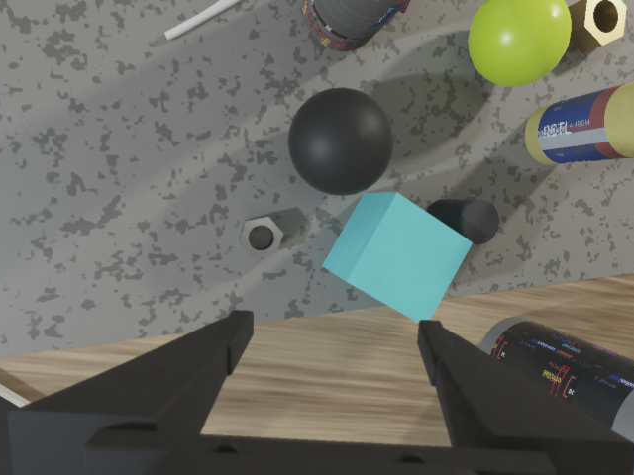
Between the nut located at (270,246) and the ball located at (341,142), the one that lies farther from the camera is the nut.
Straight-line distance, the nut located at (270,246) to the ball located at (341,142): 3 in.
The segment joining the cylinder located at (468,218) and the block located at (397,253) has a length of 2 in.
